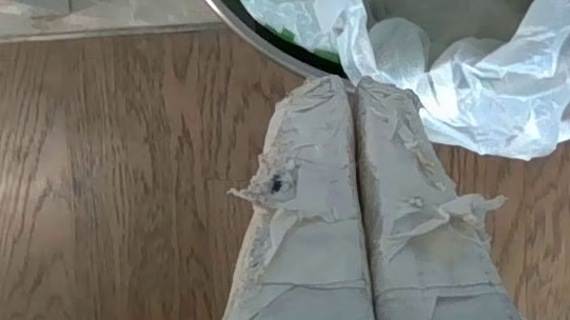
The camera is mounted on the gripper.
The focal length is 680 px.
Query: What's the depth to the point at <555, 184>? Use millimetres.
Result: Somewhere near 529 mm.
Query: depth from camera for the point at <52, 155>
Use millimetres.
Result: It's 642 mm away.
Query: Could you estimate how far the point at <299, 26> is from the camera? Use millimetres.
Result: The depth is 241 mm.
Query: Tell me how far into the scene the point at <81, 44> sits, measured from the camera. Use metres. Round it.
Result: Close to 0.63 m.
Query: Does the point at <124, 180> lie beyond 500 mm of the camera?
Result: Yep
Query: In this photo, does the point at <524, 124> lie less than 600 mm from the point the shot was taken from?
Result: Yep
